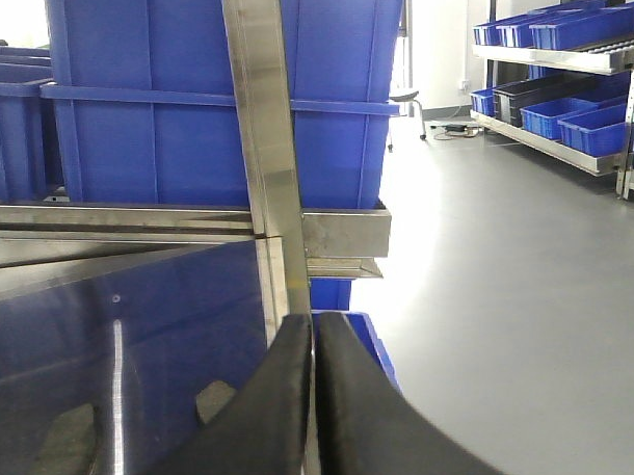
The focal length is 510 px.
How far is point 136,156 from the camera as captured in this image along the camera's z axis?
0.691 metres

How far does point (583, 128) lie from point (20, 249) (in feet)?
8.586

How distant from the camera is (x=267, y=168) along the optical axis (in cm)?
61.2

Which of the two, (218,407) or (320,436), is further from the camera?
(218,407)

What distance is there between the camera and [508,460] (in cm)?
120.1

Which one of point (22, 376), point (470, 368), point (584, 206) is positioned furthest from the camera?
point (584, 206)

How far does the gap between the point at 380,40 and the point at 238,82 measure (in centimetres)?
20.6

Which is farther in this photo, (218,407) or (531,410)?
(531,410)

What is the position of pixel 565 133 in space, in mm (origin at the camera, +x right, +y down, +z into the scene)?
(1296, -543, 2715)

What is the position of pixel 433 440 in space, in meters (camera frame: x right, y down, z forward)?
(0.016, 0.027, 0.071)

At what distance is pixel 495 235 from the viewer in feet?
7.575

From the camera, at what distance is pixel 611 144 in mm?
2534

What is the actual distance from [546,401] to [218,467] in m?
1.476

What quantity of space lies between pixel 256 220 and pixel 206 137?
14.3cm

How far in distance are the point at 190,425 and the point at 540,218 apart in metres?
2.377

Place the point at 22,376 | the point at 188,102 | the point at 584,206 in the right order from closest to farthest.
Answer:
1. the point at 22,376
2. the point at 188,102
3. the point at 584,206

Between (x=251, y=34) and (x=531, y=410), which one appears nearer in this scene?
(x=251, y=34)

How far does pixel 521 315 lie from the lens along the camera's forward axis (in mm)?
1722

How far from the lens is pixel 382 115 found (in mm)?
694

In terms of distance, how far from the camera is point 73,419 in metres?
0.346

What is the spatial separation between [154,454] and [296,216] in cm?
35.4

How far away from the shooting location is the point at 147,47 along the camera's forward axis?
64.6 cm

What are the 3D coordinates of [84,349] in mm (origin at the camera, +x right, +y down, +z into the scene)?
(-196, 95, 441)
